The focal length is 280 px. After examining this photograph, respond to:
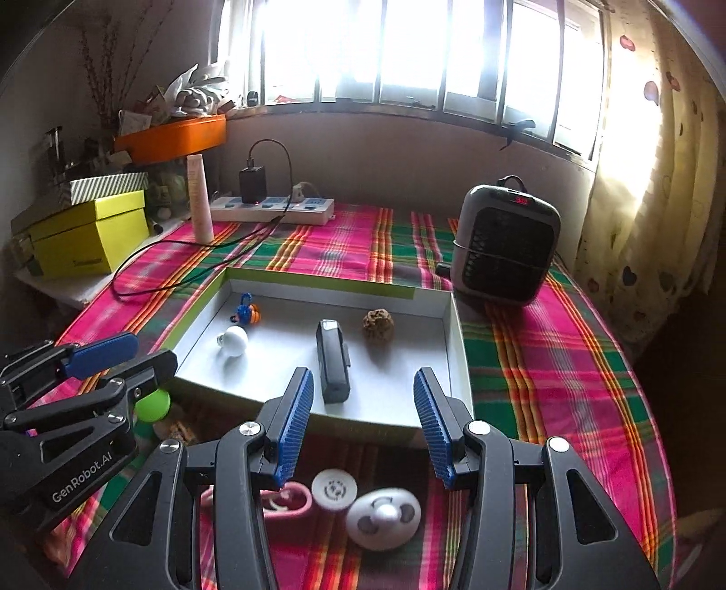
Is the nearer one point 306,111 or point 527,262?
point 527,262

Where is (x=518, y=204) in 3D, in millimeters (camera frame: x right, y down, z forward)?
(163, -103, 241)

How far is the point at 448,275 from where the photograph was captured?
34.9 centimetres

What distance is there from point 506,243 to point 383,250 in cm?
18.4

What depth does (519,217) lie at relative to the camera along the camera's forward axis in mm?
244

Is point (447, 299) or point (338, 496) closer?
point (338, 496)

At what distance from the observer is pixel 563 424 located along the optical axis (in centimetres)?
18.2

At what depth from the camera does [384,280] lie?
0.34 metres

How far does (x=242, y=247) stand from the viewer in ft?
1.27

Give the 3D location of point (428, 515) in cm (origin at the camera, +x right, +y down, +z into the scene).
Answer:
(4.3, 13.4, 13.7)

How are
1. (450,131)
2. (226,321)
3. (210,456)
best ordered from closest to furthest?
(210,456) → (226,321) → (450,131)

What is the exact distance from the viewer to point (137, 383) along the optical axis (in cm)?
9.7

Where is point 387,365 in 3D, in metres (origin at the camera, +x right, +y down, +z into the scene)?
(0.023, 0.052, 0.233)

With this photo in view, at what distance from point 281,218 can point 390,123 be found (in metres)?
0.32

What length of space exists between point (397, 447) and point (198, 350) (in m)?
0.19

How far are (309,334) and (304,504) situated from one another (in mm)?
154

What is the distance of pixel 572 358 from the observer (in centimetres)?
24.4

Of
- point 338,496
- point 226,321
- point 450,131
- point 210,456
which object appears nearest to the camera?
point 210,456

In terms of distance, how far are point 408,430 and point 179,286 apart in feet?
1.04

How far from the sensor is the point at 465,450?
0.232ft

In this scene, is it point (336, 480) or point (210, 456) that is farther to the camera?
point (336, 480)

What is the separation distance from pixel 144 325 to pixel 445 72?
69.8 centimetres

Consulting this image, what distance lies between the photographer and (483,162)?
1.687ft
